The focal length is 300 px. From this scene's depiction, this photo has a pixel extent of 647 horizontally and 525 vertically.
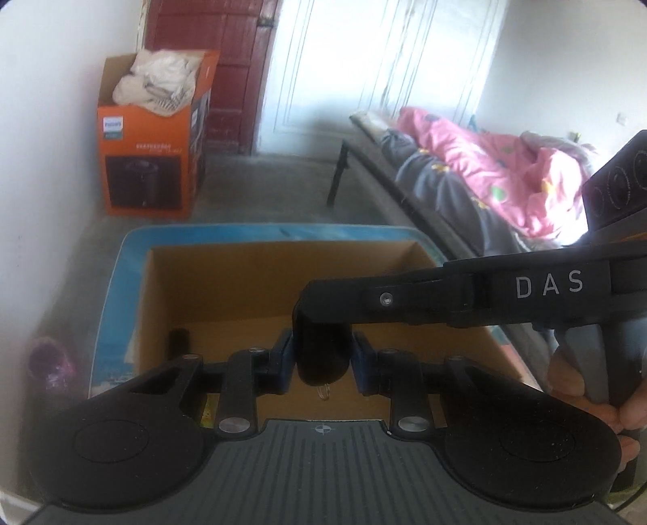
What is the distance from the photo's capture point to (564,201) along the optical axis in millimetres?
597

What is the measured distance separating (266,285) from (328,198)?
127.6 centimetres

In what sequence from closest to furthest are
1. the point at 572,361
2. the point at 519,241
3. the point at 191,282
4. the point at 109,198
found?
the point at 572,361, the point at 191,282, the point at 519,241, the point at 109,198

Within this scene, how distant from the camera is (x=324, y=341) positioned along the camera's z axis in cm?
12.6

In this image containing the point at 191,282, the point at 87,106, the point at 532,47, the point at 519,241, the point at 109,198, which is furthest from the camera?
the point at 532,47

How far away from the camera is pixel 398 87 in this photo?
1773mm

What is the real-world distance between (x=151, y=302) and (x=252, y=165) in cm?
169.5

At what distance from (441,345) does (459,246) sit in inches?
15.43

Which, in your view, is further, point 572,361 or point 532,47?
point 532,47

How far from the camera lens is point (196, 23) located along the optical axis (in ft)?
3.893

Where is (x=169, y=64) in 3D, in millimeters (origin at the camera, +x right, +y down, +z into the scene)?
(-636, -828, 916)

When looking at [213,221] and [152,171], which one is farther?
[213,221]

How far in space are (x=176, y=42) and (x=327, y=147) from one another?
1.243m

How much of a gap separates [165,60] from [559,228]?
151.6cm

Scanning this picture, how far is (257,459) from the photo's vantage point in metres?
0.049

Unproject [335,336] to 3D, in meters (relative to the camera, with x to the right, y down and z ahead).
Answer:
(0.004, 0.029, 0.126)

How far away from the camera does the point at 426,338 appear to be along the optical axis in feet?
1.126

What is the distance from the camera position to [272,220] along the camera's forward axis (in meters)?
1.353

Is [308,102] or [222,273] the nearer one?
[222,273]

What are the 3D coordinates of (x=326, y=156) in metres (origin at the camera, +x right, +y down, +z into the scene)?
(0.009, -0.765, 2.018)

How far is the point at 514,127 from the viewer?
1942 millimetres

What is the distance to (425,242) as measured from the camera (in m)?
0.585

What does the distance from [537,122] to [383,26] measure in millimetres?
1329
